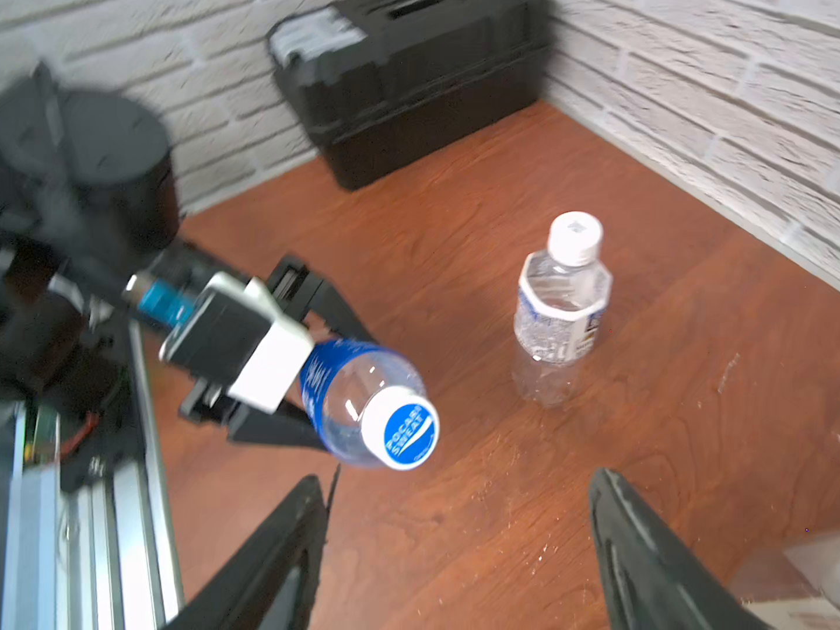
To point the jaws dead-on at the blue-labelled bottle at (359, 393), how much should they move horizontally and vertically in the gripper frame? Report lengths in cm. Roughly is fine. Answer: Left by 5 centimeters, down by 3 centimeters.
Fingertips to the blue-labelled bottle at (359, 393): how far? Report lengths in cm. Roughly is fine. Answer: Approx. 9 centimeters.
